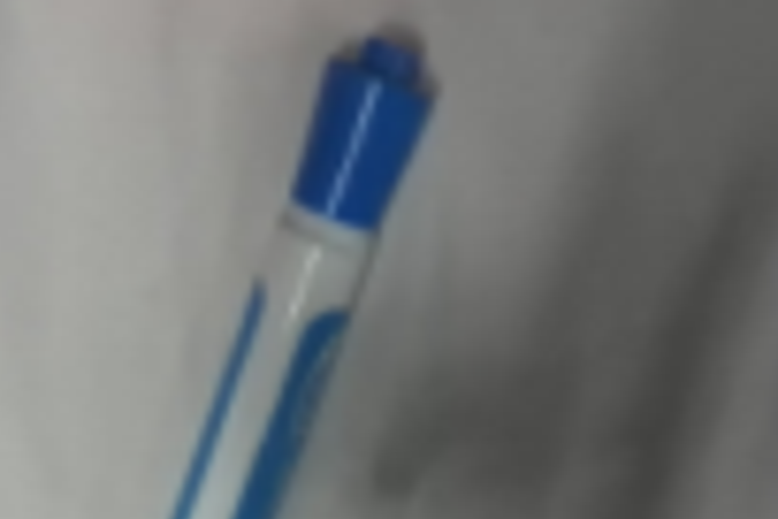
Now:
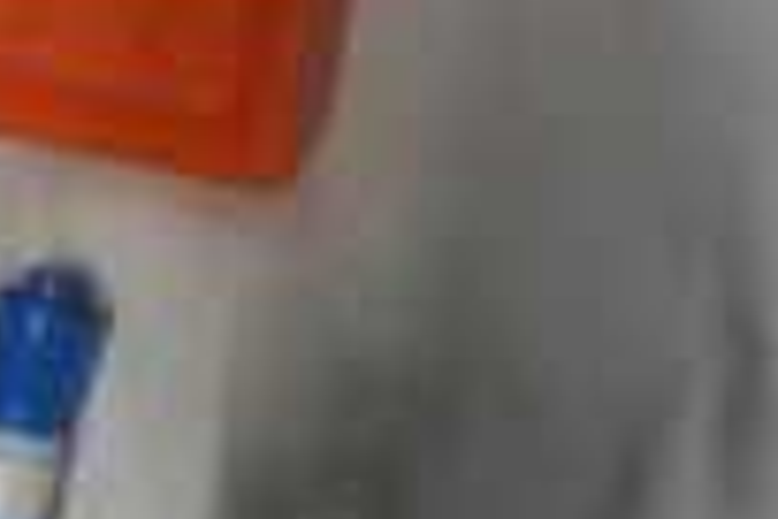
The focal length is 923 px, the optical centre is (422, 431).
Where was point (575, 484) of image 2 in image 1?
[662, 244]
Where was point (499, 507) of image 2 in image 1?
[571, 260]
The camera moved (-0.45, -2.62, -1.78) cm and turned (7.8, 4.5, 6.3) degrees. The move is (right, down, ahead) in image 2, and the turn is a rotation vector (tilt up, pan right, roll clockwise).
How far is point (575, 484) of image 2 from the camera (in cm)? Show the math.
Same point in image 1: (662, 244)
Lens distortion: small
Corrected for the turn = (662, 244) rotated by (-7.8, -4.5, -6.3) degrees = (568, 354)
Parallax in y = 354 - 484 = -130 px
Pixels from centre = 354 - 431 = -77 px
Depth = (focal length · move down - pixels from centre · move ahead) / parallax = (923 · (-2.62) - (-77) · (-1.78)) / (-130) = (-2418.26 - 137.06) / (-130) = -2555.32 / (-130) = 19.7 cm
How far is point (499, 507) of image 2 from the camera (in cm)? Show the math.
Same point in image 1: (571, 260)
Lens distortion: small
Corrected for the turn = (571, 260) rotated by (-7.8, -4.5, -6.3) degrees = (483, 377)
Parallax in y = 377 - 507 = -130 px
Pixels from centre = 377 - 431 = -54 px
Depth = (focal length · move down - pixels from centre · move ahead) / parallax = (923 · (-2.62) - (-54) · (-1.78)) / (-130) = (-2418.26 - 96.12) / (-130) = -2514.38 / (-130) = 19.3 cm
